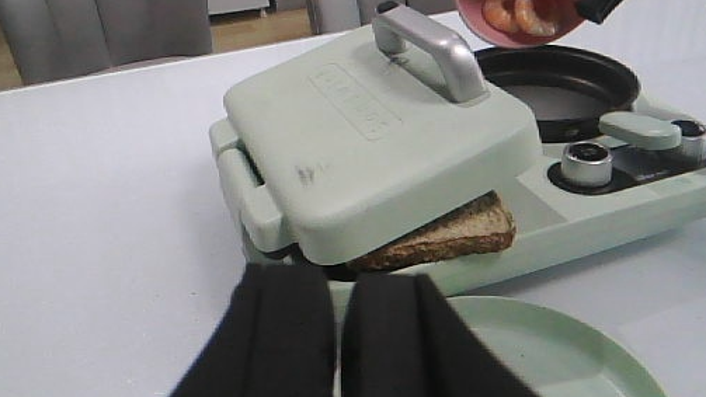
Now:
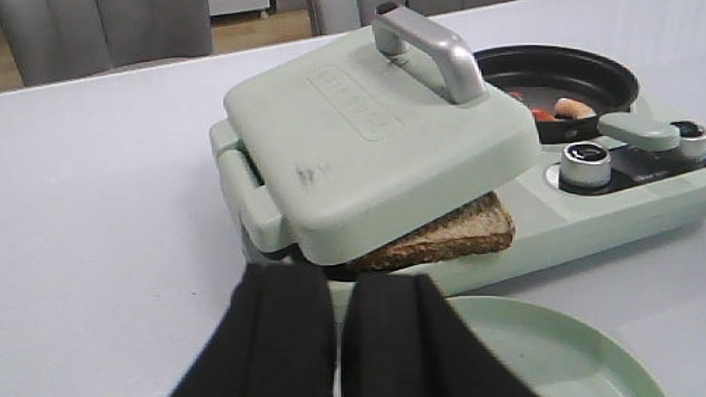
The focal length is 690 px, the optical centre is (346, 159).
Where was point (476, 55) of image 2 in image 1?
[476, 54]
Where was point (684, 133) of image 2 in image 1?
[685, 133]
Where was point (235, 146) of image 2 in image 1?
[234, 145]
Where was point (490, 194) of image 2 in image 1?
[491, 193]
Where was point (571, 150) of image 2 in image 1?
[572, 150]
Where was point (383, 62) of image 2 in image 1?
[384, 61]
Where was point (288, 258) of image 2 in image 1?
[288, 258]
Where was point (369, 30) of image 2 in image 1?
[369, 28]
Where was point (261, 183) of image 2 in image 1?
[261, 182]
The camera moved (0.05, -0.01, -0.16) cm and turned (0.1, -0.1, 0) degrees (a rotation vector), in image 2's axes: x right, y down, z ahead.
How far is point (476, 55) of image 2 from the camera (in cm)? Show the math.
Same point in image 1: (476, 54)
Lens distortion: small
Without the rotation = (476, 54) rotated by (-0.1, 0.1, 0) degrees = (477, 55)
Parallax in x = 477 - 476 = 1 px, too small to triangulate
Estimated depth ≈ 66.3 cm
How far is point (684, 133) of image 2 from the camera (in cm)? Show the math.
Same point in image 1: (685, 133)
Lens distortion: small
Without the rotation = (685, 133) rotated by (-0.1, 0.1, 0) degrees = (686, 134)
Parallax in x = 686 - 684 = 2 px, too small to triangulate
Estimated depth ≈ 50.1 cm
